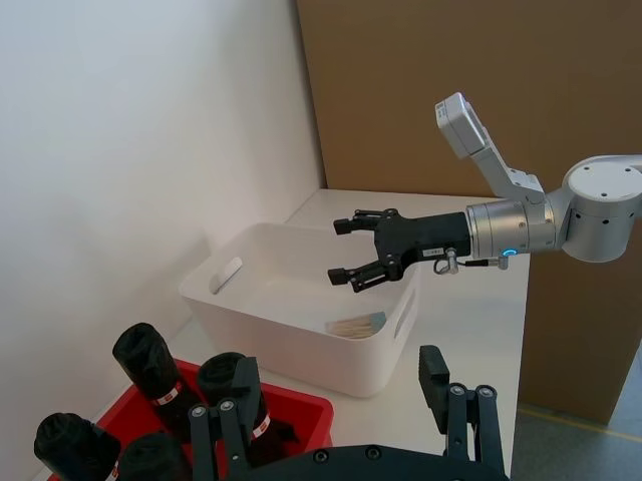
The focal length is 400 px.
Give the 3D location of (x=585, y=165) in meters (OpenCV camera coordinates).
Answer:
(0.241, -0.064, 0.360)

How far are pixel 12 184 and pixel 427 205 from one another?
0.70m

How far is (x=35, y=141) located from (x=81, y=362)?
27.2 cm

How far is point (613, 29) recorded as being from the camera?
0.60m

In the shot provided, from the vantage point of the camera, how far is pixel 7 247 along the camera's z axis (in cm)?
41.1

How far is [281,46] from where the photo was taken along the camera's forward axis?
803mm

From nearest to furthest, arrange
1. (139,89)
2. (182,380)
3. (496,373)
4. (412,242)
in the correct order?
1. (412,242)
2. (182,380)
3. (496,373)
4. (139,89)

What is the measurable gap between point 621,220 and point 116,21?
595mm

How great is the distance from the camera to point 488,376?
1.575 ft

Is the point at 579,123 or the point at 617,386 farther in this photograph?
the point at 617,386

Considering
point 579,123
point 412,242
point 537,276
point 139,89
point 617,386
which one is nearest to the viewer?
point 412,242

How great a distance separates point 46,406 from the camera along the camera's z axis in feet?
1.52

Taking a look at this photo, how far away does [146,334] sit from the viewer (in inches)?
15.55

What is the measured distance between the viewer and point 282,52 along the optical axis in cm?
80.6

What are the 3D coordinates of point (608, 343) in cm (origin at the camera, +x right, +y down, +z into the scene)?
(66.8, 25.4, 91.6)

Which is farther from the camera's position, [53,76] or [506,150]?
[506,150]

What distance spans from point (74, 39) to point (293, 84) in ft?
1.55

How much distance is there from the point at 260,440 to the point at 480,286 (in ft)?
1.35

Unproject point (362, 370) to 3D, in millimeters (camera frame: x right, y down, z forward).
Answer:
(44, 149, 435)

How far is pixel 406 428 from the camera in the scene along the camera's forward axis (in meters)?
0.44

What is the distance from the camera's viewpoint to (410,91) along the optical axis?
30.76 inches

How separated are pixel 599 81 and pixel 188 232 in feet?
2.35

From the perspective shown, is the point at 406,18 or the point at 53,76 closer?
the point at 53,76
